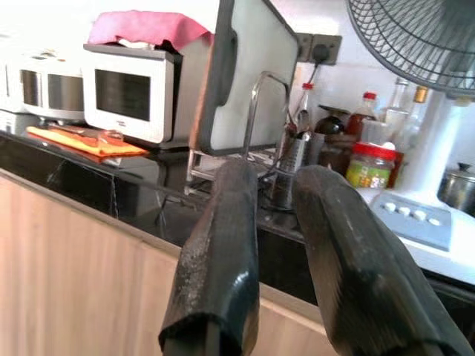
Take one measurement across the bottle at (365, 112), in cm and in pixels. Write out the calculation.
True span ≈ 10.6 cm
Edges: (352, 134), (376, 96)
Apparent span = √((376 - 352)² + (134 - 96)²) = 45 px
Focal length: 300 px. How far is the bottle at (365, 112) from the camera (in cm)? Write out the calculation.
Distance = focal length × true span / apparent span = 300 × 10.6 / 45 = 70.7 cm
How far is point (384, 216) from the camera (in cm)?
41.9
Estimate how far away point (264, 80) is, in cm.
59.7
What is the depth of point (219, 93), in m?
0.478
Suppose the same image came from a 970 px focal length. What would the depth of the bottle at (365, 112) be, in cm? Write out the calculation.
Distance = focal length × true span / apparent span = 970 × 10.6 / 45 = 228.5 cm
